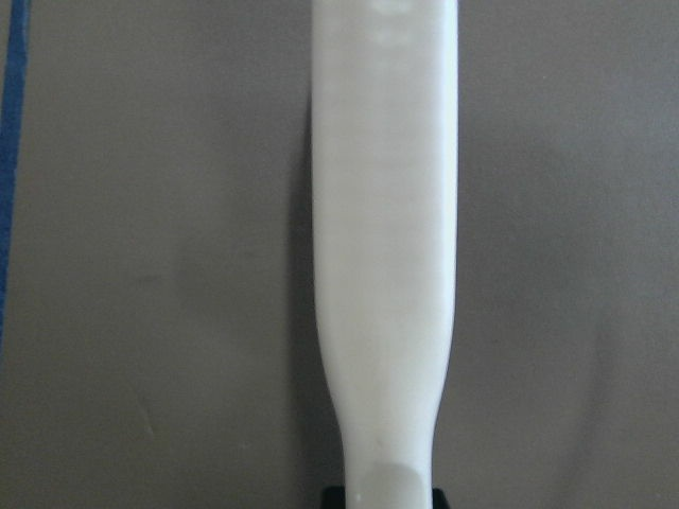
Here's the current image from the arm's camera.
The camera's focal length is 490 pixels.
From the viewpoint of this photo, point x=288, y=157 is 0.23 m away.
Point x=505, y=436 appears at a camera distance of 0.24 m.
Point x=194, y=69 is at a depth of 0.23 m.
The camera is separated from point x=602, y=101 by 0.23 m.
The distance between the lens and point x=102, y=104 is 0.23 m.
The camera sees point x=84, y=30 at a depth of 0.23 m.
